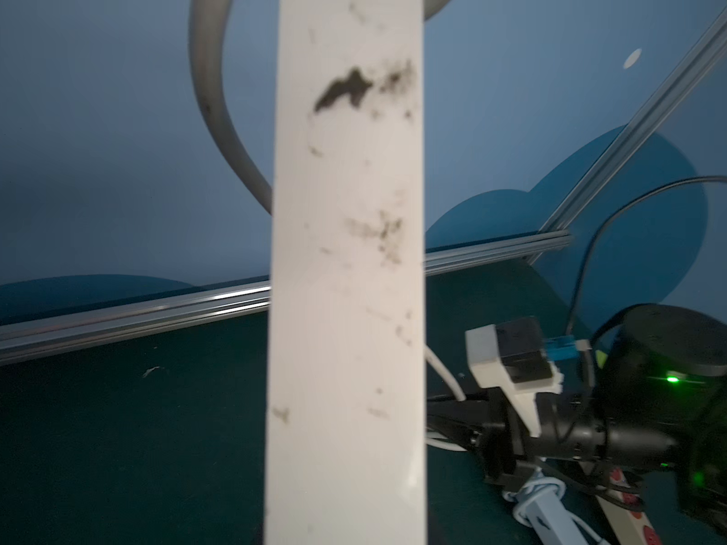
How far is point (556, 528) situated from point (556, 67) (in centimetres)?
56.6

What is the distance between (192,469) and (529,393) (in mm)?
365

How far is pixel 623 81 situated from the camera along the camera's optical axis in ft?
1.765

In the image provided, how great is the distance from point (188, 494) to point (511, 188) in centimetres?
67.8

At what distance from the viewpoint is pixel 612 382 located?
0.761ft

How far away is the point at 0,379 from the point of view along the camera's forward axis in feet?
1.079

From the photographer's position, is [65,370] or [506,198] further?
[506,198]

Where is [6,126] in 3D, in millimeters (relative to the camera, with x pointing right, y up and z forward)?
(-269, 104, 222)

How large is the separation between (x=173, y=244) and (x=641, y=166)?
83.0cm

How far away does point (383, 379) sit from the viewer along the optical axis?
51 millimetres

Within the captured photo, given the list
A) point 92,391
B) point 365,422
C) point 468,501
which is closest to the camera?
point 365,422

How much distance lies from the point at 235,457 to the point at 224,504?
46mm

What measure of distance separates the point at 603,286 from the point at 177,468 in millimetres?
855

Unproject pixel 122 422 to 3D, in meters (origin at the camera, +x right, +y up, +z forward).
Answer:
(-0.291, -0.169, 0.341)

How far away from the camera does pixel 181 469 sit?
1.085ft

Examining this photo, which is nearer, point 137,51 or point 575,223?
point 137,51

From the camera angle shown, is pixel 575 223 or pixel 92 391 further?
pixel 575 223

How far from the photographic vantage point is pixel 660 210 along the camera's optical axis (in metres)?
0.623

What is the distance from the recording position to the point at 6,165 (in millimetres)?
235

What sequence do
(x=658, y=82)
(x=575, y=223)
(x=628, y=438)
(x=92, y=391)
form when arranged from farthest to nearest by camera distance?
(x=575, y=223) → (x=658, y=82) → (x=92, y=391) → (x=628, y=438)

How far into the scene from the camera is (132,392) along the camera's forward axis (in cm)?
36.4

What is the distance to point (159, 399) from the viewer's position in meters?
0.368

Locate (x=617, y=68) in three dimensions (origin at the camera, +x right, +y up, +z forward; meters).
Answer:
(0.383, 0.287, 0.510)
